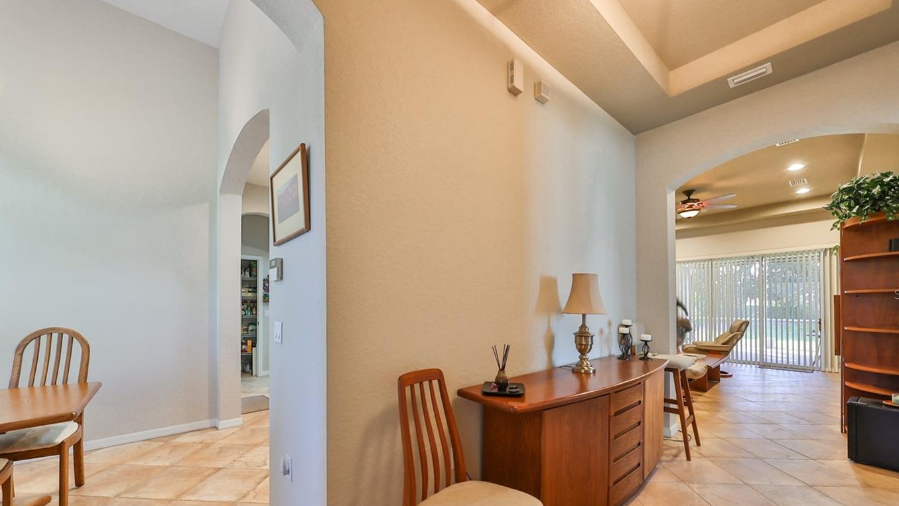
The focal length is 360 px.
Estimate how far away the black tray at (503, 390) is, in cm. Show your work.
Edges: (481, 388), (525, 390)
Physical size ≈ 21.9 cm
Size in the image = √((525 − 481)² + (390 − 388)²) = 44 px
Distance from the camera = focal length × physical size ÷ size in the image = 360 × 21.9 ÷ 44 = 179.2 cm
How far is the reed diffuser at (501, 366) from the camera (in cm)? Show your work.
Edges: (503, 345), (505, 391)
Physical size ≈ 23.0 cm
Size in the image = √((505 − 503)² + (391 − 345)²) = 46 px
Distance from the camera = focal length × physical size ÷ size in the image = 360 × 23.0 ÷ 46 = 180.0 cm
